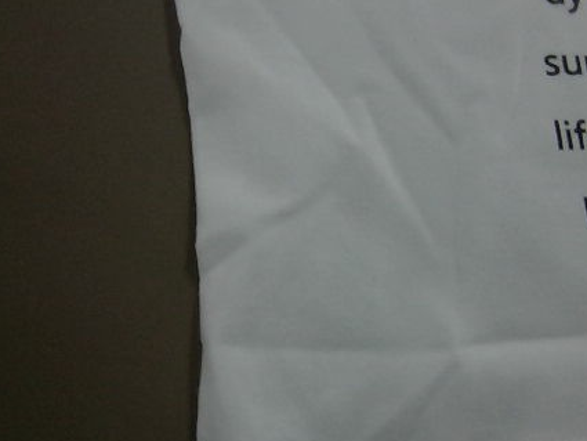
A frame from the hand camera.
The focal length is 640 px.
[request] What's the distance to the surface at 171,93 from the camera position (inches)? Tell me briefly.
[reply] Approximately 6.6 inches.
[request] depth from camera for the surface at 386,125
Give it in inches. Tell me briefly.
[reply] The camera is 6.9 inches from the surface at 386,125.
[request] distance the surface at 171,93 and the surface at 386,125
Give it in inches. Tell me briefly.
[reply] The distance is about 2.3 inches.
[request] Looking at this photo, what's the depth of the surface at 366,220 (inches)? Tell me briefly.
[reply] The depth is 6.6 inches.
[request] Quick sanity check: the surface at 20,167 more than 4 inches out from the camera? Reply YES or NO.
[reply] YES
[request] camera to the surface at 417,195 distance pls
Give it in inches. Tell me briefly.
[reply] Roughly 6.8 inches from the viewpoint.
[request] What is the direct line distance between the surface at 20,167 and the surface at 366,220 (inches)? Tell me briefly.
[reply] About 3.5 inches.
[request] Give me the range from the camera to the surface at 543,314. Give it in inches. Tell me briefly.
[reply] About 6.7 inches from the camera.
